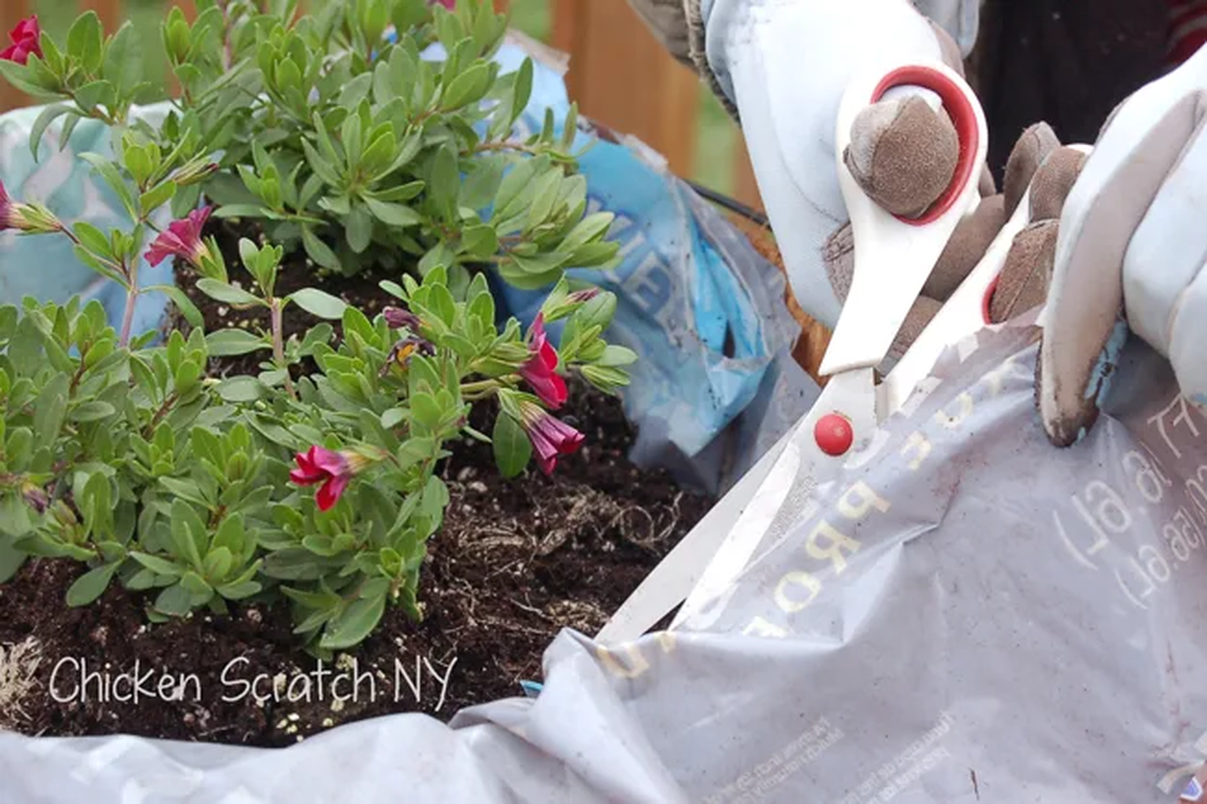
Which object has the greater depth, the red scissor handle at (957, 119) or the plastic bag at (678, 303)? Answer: The plastic bag lies farther out.
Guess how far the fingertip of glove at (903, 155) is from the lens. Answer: About 59.3 cm.
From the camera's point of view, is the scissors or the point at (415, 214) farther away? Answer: The point at (415, 214) is deeper.
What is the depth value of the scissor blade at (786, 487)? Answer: 58.1 cm, roughly.
